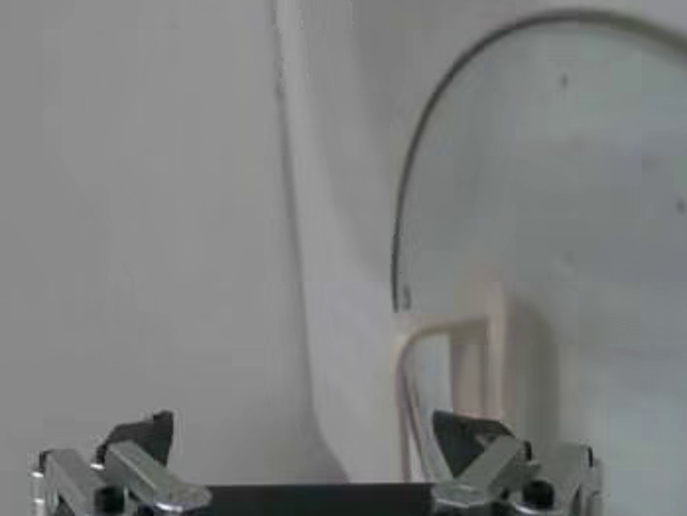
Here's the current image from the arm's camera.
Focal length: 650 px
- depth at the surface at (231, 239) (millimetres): 626
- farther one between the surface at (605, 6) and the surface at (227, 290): surface at (227, 290)
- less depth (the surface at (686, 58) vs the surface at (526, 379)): surface at (686, 58)
